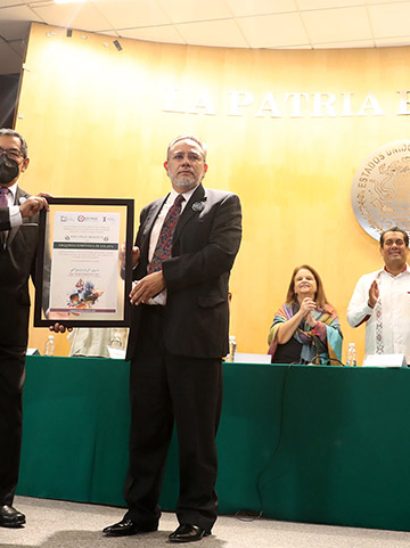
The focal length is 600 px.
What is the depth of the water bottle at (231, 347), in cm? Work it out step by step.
Opposite edges: (233, 335), (229, 362)
Actual span ≈ 15.5 cm
Span in the image = √((233 - 229)² + (362 - 335)²) = 27 px
Depth = focal length · actual span / span in the image = 600 · 15.5 / 27 = 344.4 cm
